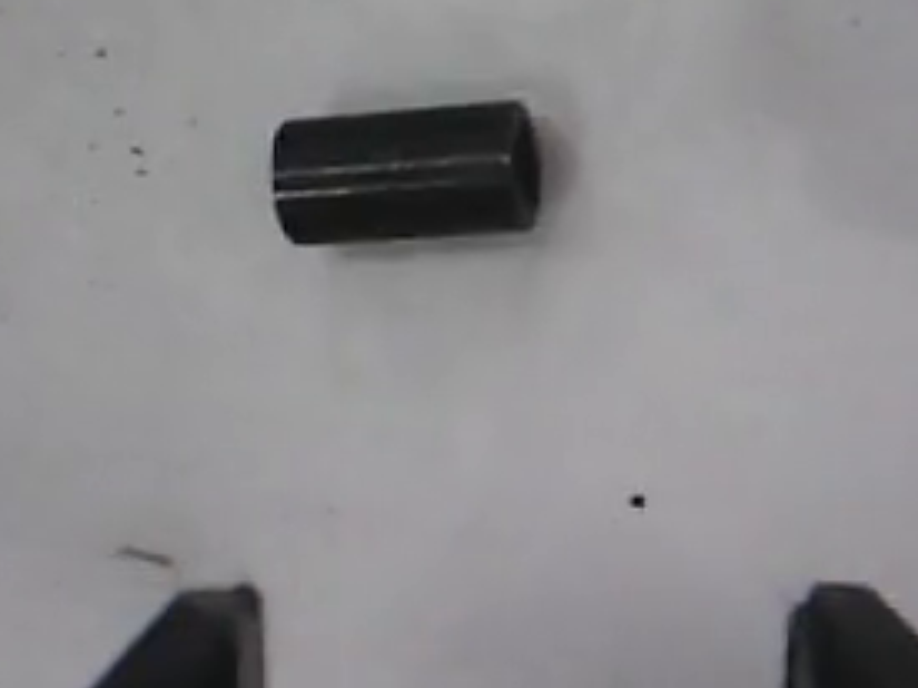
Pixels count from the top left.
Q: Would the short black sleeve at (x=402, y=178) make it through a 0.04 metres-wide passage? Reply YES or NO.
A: YES
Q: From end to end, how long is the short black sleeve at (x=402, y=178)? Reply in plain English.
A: My estimate is 0.038 metres.
